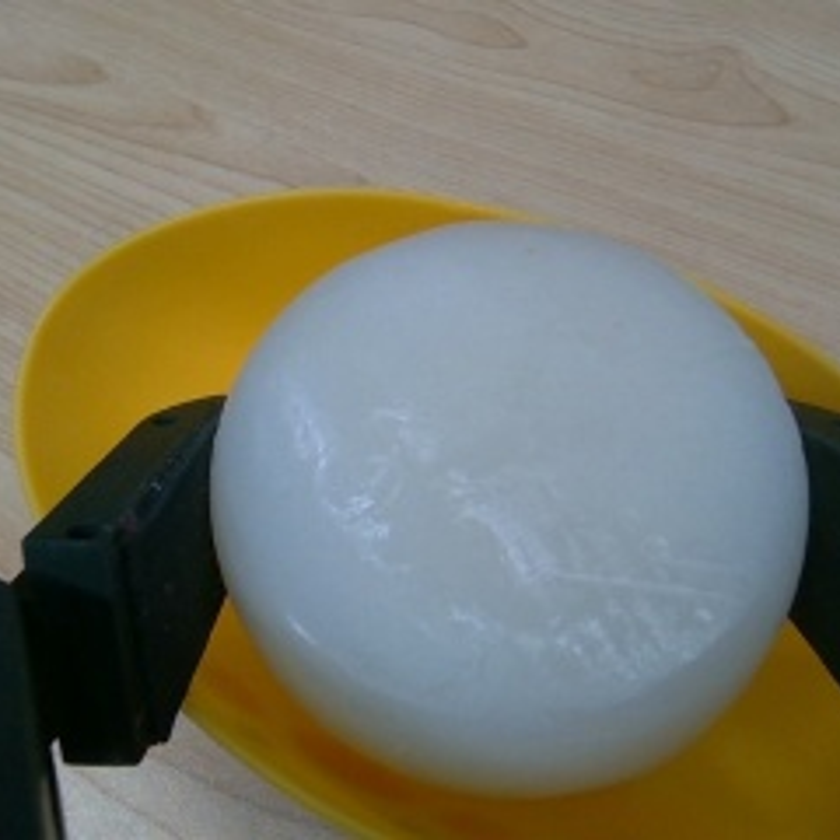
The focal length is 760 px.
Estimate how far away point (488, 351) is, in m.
0.076
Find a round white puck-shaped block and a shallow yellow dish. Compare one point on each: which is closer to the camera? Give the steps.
Round white puck-shaped block: at (509, 467), depth: about 7.2 cm
Shallow yellow dish: at (155, 323), depth: about 11.4 cm
Comparison: 7.2 < 11.4
Closer to the camera: round white puck-shaped block
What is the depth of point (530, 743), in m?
0.066
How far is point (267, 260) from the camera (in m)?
0.115
